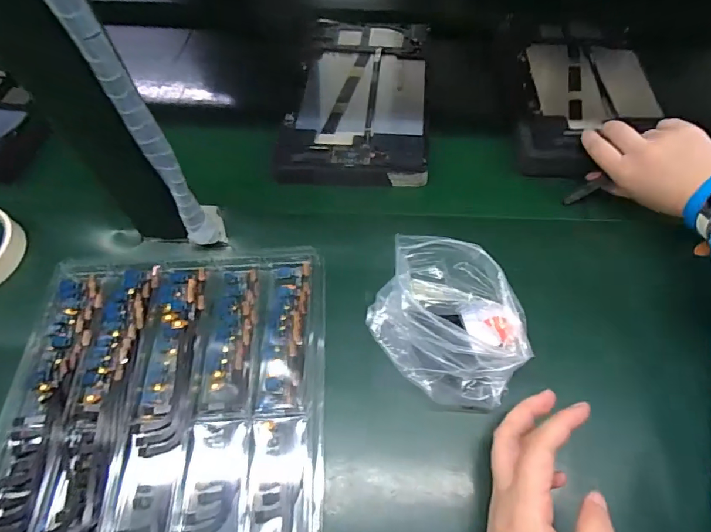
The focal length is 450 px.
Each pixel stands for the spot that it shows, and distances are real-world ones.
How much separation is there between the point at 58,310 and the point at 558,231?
440 millimetres

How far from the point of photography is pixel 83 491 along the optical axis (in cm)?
31.5

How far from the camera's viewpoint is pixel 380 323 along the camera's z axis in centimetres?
33.3

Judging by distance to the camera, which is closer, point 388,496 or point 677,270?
point 388,496

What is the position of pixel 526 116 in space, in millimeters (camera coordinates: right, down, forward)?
(181, -158, 453)

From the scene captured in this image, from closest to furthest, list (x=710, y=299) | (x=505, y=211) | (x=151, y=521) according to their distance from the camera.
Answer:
(x=151, y=521) → (x=710, y=299) → (x=505, y=211)

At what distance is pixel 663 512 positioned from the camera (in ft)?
1.005

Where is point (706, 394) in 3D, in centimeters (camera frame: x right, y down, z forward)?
(26.2, 9.6, 32.3)

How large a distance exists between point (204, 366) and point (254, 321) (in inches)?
1.97

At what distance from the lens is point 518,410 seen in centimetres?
29.3

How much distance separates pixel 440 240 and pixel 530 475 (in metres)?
0.166

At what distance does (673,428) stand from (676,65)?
1.227 metres

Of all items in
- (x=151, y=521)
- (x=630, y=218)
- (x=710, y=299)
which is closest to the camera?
(x=151, y=521)

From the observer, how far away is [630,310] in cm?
37.3

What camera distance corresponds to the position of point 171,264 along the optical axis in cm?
39.6

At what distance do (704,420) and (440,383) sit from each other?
196 millimetres

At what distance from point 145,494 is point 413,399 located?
194 mm

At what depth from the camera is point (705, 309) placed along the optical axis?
347 millimetres

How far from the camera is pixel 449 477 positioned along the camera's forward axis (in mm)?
319

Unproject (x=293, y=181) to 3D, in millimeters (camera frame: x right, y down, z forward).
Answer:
(-57, -81, 425)

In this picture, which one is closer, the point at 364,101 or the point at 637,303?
the point at 637,303

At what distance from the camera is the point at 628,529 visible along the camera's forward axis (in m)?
0.313

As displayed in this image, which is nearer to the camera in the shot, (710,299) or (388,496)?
(388,496)
